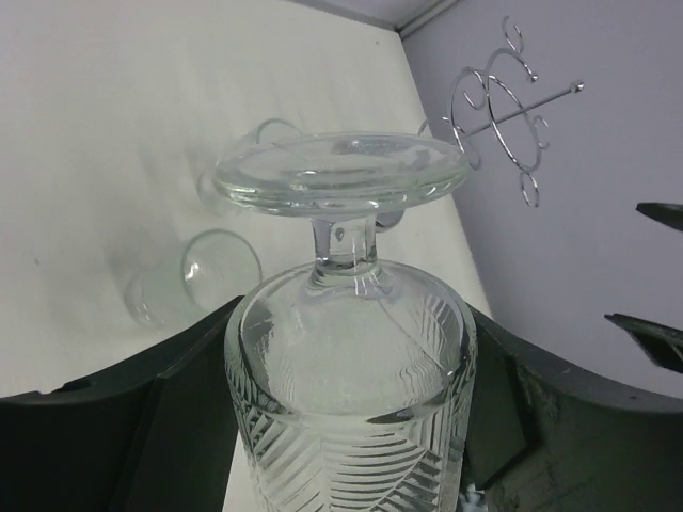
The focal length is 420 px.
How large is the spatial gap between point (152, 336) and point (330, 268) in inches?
12.35

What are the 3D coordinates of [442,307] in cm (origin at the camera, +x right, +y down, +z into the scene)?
(2.6, 1.4, 11.3)

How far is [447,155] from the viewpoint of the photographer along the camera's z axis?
10.1cm

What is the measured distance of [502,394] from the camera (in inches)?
3.72

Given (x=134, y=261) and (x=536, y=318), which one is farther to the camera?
(x=536, y=318)

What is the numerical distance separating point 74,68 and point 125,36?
0.07 meters

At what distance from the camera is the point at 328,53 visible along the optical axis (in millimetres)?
650

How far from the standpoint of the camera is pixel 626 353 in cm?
78.6

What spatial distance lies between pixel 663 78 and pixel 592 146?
13.7 centimetres

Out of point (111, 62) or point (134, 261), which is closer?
point (134, 261)

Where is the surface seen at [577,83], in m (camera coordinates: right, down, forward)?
(0.411, -0.308, 0.734)

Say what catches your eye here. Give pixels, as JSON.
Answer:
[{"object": "wine glass rack", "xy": [499, 107]}]

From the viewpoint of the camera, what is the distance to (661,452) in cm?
5.0

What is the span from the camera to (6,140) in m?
0.32

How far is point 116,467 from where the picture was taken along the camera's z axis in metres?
0.07

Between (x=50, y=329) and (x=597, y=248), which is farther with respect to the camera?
(x=597, y=248)

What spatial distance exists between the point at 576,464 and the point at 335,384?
51 mm

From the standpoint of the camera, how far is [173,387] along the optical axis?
83mm
